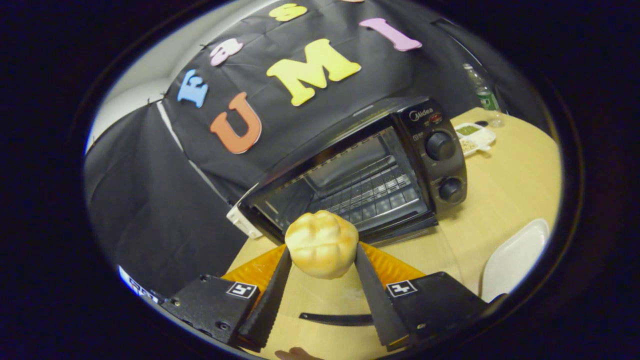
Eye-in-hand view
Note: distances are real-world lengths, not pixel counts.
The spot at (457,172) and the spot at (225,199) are 1101mm apart.
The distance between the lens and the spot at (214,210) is 798mm.
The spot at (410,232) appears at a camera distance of 217mm.
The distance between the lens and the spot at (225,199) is 900mm.
